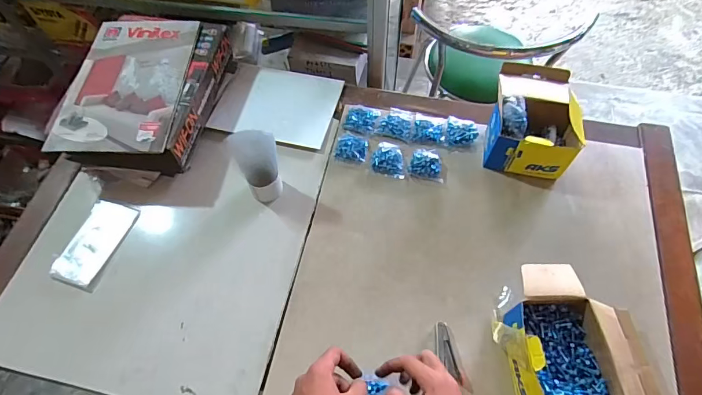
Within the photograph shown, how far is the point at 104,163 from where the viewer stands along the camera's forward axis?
81.7cm

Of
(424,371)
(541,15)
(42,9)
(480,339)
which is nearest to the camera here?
(424,371)

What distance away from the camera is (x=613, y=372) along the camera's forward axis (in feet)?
1.75

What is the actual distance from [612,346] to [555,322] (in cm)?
7.4

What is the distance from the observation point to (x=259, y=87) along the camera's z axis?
90.1cm

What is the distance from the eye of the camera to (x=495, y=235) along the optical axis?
72.8cm

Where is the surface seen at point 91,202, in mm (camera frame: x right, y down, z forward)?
(-487, 9, 771)

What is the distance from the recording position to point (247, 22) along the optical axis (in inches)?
45.06

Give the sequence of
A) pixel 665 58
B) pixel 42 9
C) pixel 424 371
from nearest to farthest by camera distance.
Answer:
1. pixel 424 371
2. pixel 42 9
3. pixel 665 58

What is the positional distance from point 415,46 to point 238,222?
5.195ft

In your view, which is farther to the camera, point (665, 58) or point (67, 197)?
point (665, 58)

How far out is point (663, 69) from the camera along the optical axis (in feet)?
7.07

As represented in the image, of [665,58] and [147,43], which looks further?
[665,58]

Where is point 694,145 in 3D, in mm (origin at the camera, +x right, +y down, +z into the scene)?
(1439, -217, 1718)

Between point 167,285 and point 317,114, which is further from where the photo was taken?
point 317,114

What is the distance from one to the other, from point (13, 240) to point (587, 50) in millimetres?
2582

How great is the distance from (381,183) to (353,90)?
262 millimetres

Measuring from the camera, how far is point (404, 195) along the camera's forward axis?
2.525ft

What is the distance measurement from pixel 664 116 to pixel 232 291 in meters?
1.94

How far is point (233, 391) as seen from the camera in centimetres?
61.6

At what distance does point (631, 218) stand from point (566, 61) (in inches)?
71.44

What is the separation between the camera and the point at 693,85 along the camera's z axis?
2116 millimetres

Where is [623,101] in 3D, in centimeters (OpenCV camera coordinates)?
(121.0, -42.5, 182.1)
